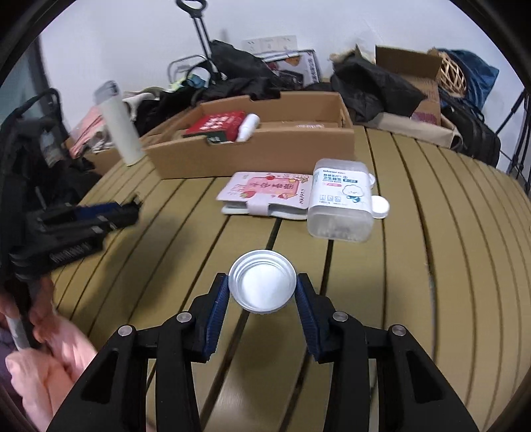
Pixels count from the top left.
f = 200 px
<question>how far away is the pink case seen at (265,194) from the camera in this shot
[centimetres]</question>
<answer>21.9 cm</answer>
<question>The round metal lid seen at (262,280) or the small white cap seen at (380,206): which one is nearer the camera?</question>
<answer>The round metal lid</answer>
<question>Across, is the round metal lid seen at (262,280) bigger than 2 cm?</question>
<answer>Yes</answer>
